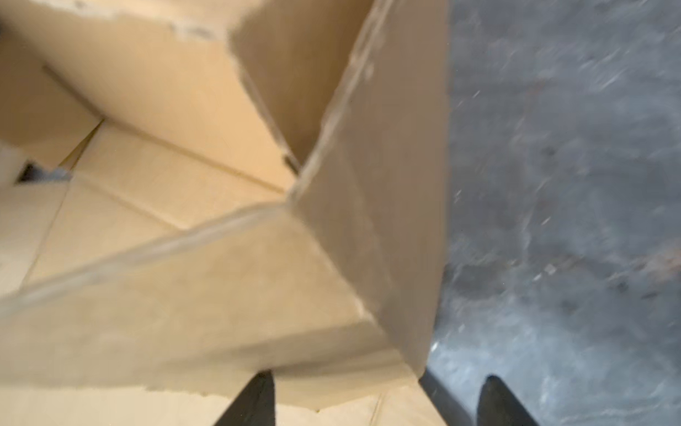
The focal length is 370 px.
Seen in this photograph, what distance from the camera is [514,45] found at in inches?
7.66

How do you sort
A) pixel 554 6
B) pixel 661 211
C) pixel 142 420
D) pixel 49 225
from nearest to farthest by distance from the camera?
pixel 661 211 → pixel 554 6 → pixel 142 420 → pixel 49 225

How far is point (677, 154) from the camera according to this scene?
16.0 centimetres

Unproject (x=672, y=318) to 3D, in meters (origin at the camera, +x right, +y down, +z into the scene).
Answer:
(0.147, 0.043, 0.154)

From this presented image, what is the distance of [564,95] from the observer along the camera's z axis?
18.2cm

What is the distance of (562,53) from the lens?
0.185m

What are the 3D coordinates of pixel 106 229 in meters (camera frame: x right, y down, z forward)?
(-0.152, 0.008, 0.263)

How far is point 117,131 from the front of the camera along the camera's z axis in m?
0.277

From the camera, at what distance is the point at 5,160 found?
0.326 metres

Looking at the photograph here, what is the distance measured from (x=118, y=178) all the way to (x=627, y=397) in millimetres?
314

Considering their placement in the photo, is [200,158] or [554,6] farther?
[200,158]

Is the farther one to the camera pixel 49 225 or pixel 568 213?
pixel 49 225

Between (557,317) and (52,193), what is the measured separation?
0.338m

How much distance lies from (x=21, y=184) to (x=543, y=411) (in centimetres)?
37.8

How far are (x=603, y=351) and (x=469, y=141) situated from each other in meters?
0.112

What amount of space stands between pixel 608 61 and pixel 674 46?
3.0cm

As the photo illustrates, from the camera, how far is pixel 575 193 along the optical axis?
17.4 centimetres

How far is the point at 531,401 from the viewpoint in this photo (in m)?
0.170

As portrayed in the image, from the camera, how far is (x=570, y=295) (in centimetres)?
16.9

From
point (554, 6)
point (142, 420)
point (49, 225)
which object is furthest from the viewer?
point (49, 225)

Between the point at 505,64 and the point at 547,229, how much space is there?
0.290 ft

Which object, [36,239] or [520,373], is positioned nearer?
[520,373]

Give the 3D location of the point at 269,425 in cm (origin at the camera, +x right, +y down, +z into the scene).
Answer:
(-1.6, 4.6, 9.4)
